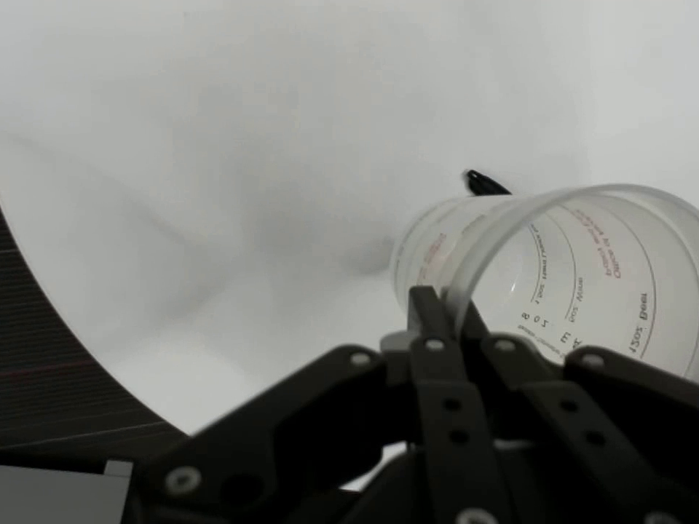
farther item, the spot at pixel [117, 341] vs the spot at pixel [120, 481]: the spot at pixel [120, 481]
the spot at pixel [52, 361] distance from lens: 107 centimeters
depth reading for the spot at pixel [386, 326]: 39 centimeters
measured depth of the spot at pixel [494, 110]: 34 centimeters
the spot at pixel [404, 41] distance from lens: 32 centimeters
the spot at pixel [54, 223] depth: 32 centimeters
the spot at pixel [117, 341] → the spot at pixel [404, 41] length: 26 centimeters
